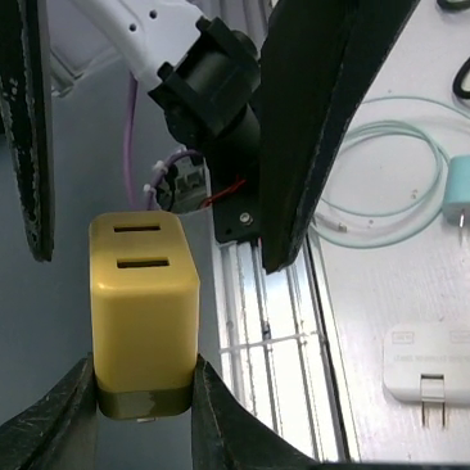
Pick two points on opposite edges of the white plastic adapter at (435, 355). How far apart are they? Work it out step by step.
Real span ≈ 5.8 cm
Opposite edges: (435, 322), (435, 403)
Span in the image = 403 − 322 = 81 px
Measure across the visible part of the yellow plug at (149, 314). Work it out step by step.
Real span ≈ 2.5 cm
Opposite edges: (91, 317), (198, 313)
Span in the image = √((198 − 91)² + (317 − 313)²) = 107 px
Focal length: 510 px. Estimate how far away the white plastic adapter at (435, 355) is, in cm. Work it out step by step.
Depth = focal length × real span / span in the image = 510 × 5.8 / 81 = 36.5 cm
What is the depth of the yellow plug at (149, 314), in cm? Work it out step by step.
Depth = focal length × real span / span in the image = 510 × 2.5 / 107 = 11.9 cm
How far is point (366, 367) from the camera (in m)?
0.391
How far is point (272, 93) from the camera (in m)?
0.133
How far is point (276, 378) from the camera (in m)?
0.424
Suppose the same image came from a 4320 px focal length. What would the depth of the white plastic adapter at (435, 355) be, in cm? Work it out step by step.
Depth = focal length × real span / span in the image = 4320 × 5.8 / 81 = 309.3 cm
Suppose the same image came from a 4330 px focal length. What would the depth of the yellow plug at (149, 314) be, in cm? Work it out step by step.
Depth = focal length × real span / span in the image = 4330 × 2.5 / 107 = 101.2 cm
